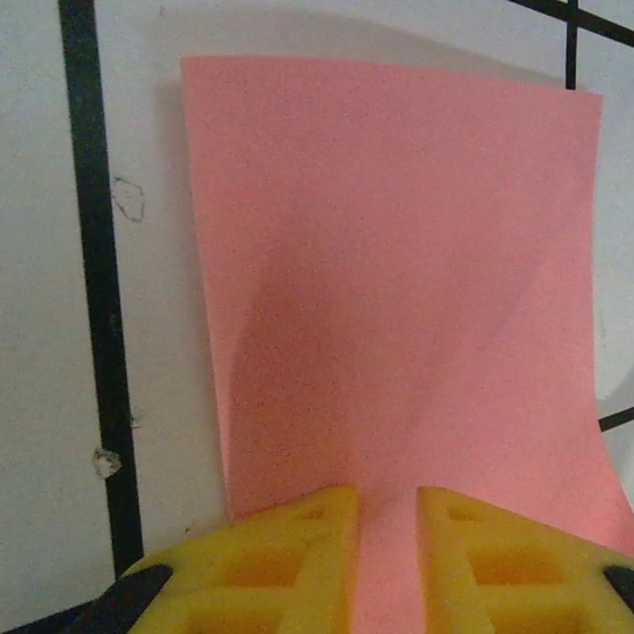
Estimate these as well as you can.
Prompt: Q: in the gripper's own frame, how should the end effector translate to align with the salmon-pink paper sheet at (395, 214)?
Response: right by 0.2 cm, then up by 4.8 cm

